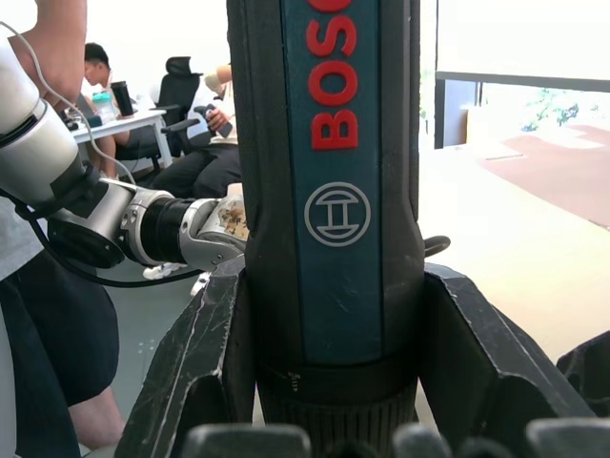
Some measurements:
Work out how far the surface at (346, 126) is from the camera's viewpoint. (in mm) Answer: 65
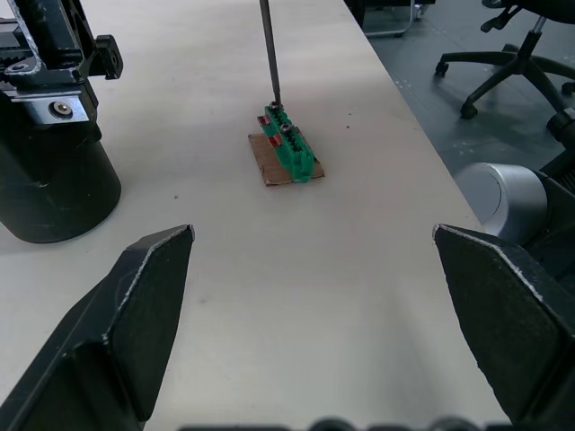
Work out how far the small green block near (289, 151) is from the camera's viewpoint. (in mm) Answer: 162
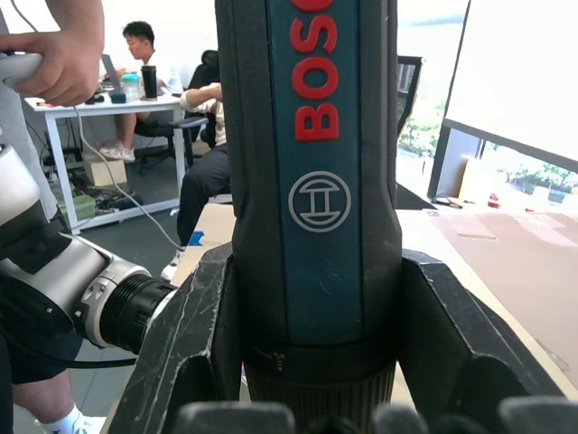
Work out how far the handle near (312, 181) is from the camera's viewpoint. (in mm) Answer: 67
